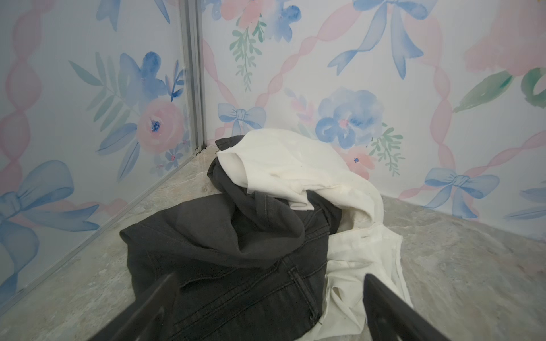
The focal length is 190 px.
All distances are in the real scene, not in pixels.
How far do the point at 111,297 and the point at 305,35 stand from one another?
1.740 ft

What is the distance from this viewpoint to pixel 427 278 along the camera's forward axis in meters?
0.324

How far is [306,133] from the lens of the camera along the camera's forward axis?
19.93 inches

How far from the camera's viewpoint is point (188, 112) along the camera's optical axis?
53.0cm

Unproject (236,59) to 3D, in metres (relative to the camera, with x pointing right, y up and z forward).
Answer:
(-0.079, 0.264, 0.465)

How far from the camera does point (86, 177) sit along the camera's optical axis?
0.317 meters

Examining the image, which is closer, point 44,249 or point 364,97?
point 44,249

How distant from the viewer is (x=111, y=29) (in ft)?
0.977

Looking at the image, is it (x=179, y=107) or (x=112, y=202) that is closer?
(x=112, y=202)

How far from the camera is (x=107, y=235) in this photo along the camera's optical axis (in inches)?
11.83

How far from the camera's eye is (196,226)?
250 mm

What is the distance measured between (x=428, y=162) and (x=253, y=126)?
44.8 cm

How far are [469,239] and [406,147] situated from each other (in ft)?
0.739

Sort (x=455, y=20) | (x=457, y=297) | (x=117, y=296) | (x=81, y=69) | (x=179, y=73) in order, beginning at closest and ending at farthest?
1. (x=117, y=296)
2. (x=81, y=69)
3. (x=457, y=297)
4. (x=455, y=20)
5. (x=179, y=73)

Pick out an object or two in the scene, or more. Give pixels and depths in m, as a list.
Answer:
- white garment (295,165): 0.320 m
- black garment (221,236): 0.223 m

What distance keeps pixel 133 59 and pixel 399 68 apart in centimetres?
51.6

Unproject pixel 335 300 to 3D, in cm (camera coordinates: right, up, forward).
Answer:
(8.6, -15.0, 24.4)

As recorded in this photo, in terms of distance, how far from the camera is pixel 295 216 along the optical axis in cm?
22.9
